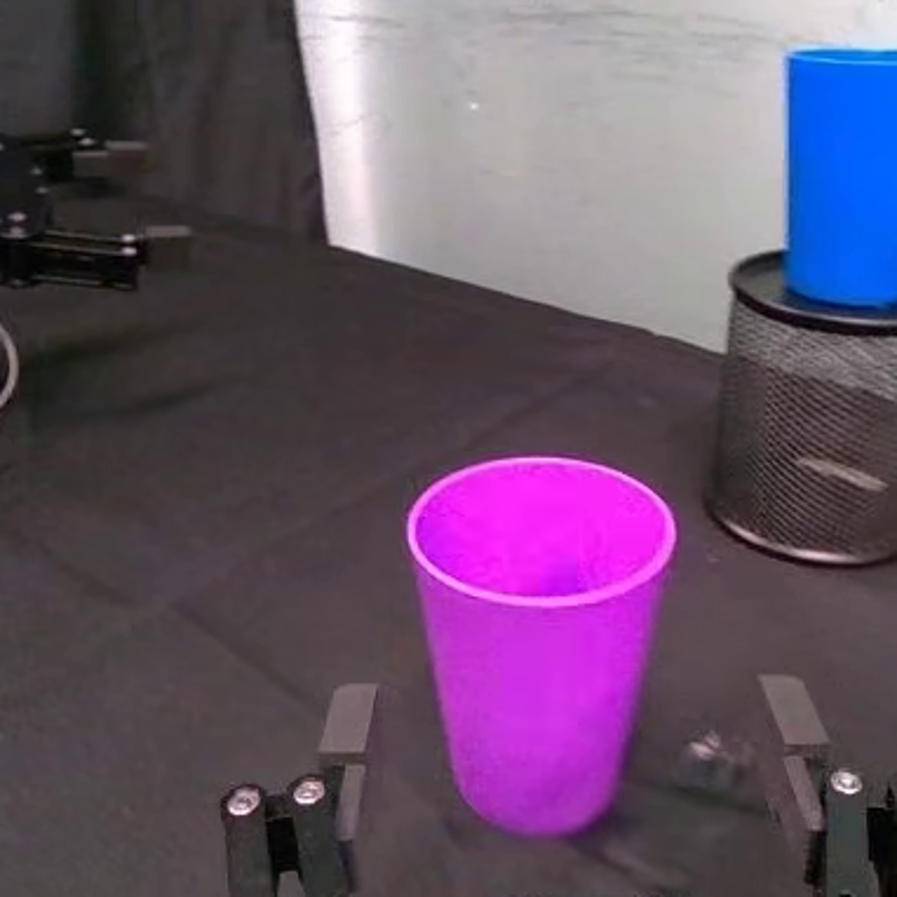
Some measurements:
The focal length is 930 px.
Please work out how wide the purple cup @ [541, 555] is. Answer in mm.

51 millimetres

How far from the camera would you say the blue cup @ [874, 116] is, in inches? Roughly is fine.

12 inches

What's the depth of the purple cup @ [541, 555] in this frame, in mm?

254 millimetres

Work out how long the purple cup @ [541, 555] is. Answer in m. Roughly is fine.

0.09 metres

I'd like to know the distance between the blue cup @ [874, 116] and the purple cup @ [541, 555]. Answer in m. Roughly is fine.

0.18 metres

